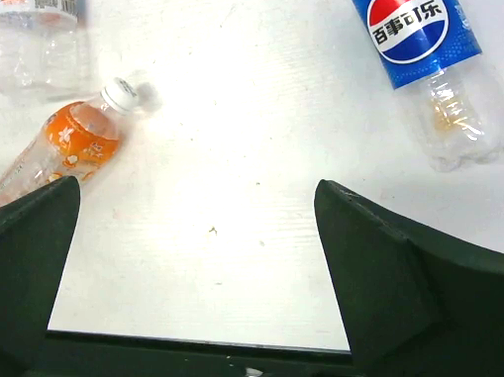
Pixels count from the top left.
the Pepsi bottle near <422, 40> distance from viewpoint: 25.8 cm
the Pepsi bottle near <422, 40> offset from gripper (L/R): right: 14.9 cm
